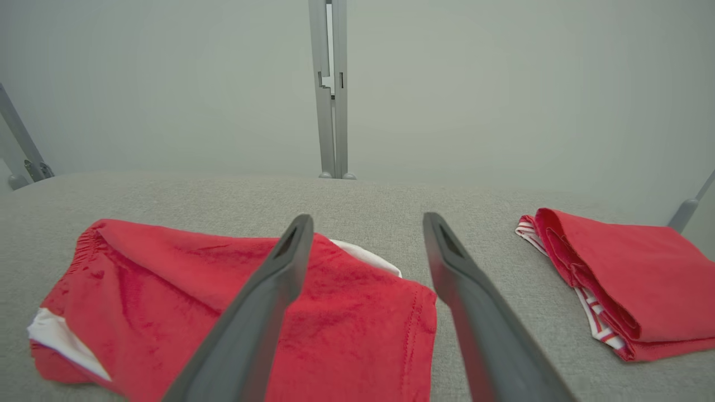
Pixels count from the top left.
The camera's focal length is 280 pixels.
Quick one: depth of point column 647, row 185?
about 0.686 m
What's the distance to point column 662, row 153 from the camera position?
about 0.641 m
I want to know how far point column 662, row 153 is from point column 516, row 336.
about 0.931 m
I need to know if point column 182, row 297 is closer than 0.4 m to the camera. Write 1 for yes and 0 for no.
1
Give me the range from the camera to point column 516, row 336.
about 0.060 m
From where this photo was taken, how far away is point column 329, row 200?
about 0.398 m
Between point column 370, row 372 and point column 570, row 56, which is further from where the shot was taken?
point column 570, row 56
